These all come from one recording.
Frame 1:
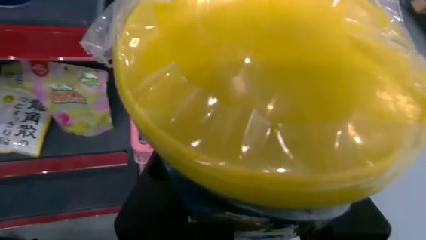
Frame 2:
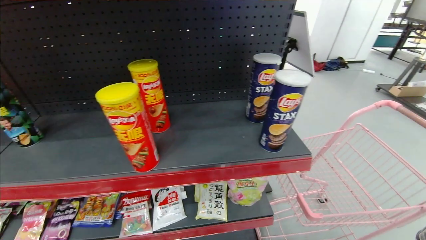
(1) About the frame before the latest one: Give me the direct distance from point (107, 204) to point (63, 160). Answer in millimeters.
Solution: 405
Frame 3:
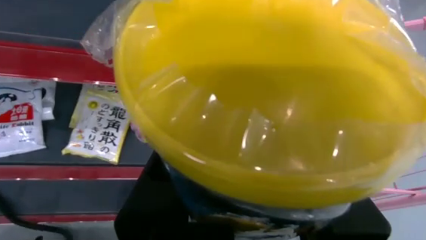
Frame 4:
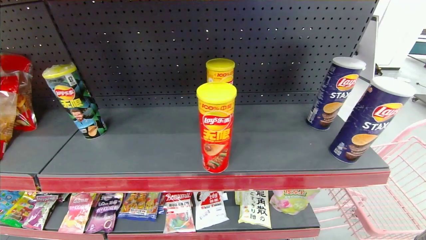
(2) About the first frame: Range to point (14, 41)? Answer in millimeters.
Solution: 285
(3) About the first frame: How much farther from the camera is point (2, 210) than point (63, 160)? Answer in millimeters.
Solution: 263
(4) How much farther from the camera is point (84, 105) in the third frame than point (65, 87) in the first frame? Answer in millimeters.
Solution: 119
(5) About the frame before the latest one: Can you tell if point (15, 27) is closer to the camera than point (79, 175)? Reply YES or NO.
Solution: YES
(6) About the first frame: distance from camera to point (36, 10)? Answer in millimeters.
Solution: 285
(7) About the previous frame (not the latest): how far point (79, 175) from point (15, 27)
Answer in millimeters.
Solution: 465
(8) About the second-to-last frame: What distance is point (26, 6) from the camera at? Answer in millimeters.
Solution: 279
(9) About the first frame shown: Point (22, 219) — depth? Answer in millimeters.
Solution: 900
